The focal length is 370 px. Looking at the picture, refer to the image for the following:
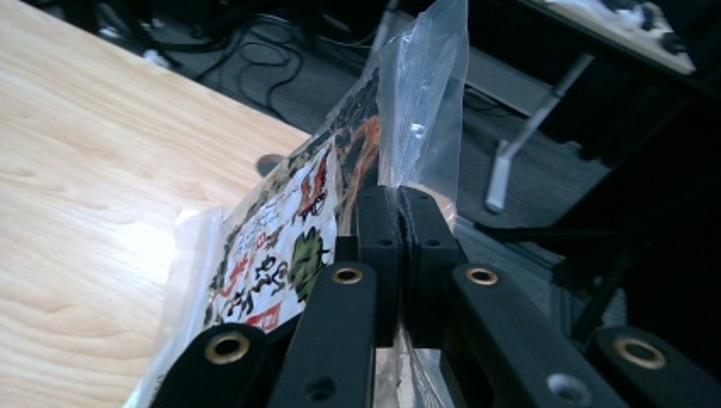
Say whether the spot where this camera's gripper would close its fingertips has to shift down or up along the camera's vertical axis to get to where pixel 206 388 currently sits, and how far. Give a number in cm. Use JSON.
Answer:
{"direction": "down", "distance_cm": 1.8}

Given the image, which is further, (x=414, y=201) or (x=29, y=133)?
(x=29, y=133)

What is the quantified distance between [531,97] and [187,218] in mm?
1407

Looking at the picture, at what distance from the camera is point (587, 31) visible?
2.807 feet

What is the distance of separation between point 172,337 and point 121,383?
0.048m

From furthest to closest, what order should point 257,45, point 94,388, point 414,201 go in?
point 257,45 > point 94,388 > point 414,201

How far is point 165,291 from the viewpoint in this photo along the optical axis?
0.352 meters

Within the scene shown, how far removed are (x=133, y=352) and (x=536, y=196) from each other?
1538 millimetres

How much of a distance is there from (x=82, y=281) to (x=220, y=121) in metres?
0.256

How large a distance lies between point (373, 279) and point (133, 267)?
0.366 metres

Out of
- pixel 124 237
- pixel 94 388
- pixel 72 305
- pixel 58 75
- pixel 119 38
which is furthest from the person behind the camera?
pixel 119 38

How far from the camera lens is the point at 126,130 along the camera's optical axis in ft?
1.488

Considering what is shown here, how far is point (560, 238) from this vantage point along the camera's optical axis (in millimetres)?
1185

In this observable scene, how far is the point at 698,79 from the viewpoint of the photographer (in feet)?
2.758

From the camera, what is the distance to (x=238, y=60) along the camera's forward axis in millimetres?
1574

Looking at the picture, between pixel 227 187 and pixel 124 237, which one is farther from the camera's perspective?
pixel 227 187

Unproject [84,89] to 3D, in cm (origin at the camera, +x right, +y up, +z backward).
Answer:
(-35.7, 14.8, -47.4)

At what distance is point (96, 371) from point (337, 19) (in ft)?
6.565

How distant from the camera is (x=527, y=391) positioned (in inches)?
1.83

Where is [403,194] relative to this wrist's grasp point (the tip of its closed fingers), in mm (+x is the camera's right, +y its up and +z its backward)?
(3, 9, 9)

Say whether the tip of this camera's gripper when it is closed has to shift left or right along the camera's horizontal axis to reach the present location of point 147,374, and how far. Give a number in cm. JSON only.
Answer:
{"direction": "left", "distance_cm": 18.4}

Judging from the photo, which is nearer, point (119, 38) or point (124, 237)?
point (124, 237)

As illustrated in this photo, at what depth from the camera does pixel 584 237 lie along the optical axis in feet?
3.732

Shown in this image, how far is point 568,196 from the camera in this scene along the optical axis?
1.595 meters

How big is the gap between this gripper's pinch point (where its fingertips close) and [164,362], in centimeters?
29.5

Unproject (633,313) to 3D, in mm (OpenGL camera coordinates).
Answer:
(896, -360, -1201)

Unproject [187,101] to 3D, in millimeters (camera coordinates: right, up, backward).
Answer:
(-239, 143, -511)
